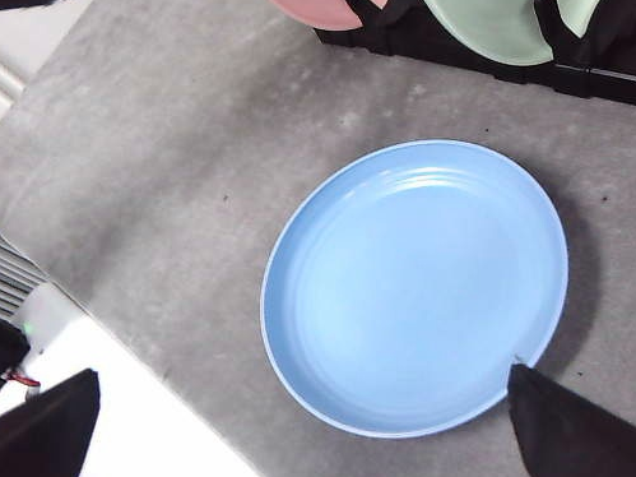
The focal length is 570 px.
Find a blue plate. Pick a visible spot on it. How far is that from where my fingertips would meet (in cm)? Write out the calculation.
Where the fingertips would meet: at (309, 385), depth ≈ 12.3 cm
Blue plate: at (414, 279), depth ≈ 37.2 cm
Ahead = object depth − fingertip depth = 37.2 − 12.3 = 24.9 cm
Right of the fingertips ≈ 7.0 cm
Down from the fingertips ≈ -0.8 cm
Total distance = √(ahead² + right² + down²) = √(24.9² + 7.0² + (-0.8)²) = 25.9 cm
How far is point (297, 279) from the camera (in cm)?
41.1
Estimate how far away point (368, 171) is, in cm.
41.4
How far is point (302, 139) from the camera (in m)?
0.50
